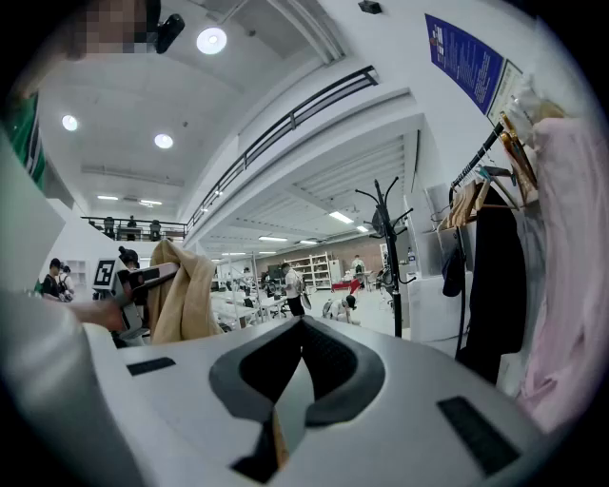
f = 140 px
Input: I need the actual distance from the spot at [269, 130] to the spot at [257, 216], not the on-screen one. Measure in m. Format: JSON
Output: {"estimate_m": 2.0}
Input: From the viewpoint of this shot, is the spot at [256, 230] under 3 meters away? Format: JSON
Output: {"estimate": false}
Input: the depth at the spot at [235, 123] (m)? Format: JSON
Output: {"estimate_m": 2.6}
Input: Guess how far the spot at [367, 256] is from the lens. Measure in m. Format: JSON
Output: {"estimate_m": 4.7}
